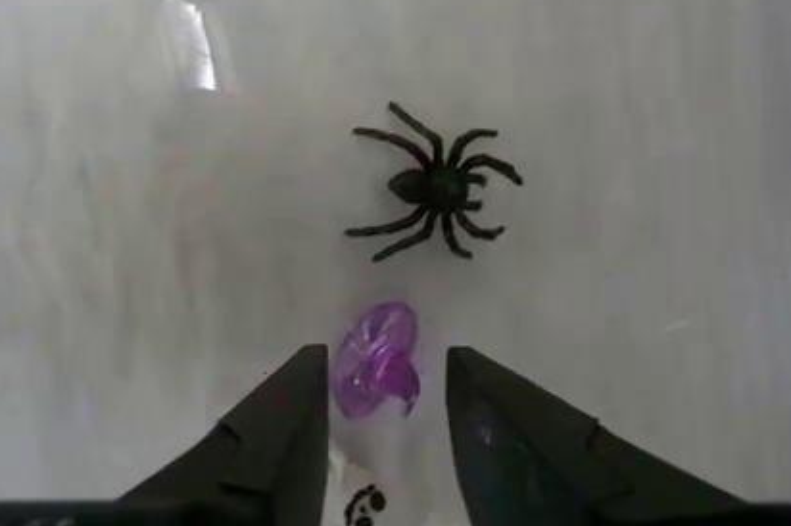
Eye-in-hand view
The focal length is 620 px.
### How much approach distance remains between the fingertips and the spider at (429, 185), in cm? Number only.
1.9

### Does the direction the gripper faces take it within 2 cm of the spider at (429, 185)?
no

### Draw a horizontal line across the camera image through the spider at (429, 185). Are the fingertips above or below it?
below

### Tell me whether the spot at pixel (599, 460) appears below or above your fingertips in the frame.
below

